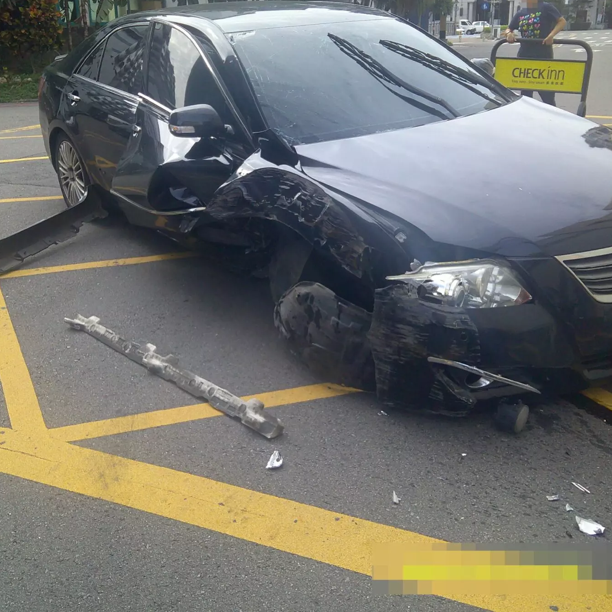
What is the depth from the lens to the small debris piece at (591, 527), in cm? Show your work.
Edges: (574, 518), (604, 531)
Real size across the view ≈ 11.4 cm
Size in pixels = √((604 − 574)² + (531 − 518)²) = 33 px
Focal length ≈ 760 px
Depth = focal length × real size ÷ size in pixels = 760 × 11.4 ÷ 33 = 262.5 cm
